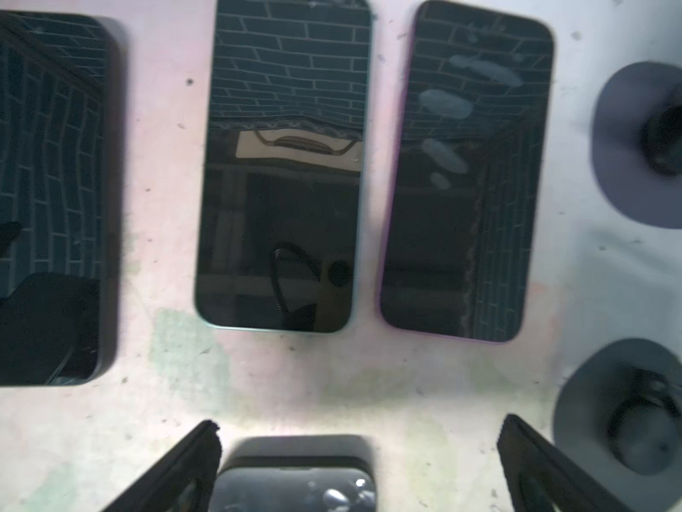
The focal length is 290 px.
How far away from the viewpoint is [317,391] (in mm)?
133

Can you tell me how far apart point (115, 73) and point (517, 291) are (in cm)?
20.7

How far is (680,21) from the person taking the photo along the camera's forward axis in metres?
0.15

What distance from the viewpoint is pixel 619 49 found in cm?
15.0

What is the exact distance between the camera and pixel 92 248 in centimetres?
13.0

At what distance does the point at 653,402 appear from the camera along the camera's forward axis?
0.13 metres

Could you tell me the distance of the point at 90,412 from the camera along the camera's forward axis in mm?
130

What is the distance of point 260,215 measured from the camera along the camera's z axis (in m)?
0.13

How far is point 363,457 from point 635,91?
22.6cm

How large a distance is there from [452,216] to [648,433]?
5.41 inches

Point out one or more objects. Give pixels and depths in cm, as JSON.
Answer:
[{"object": "flat black phone", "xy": [294, 473], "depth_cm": 12.2}]

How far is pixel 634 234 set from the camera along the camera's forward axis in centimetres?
14.3

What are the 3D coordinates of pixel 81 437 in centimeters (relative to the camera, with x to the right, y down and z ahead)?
(-11.4, 7.4, 12.9)

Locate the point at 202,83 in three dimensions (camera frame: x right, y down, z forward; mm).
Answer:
(-65, -75, 142)

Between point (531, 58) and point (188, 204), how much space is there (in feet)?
0.57
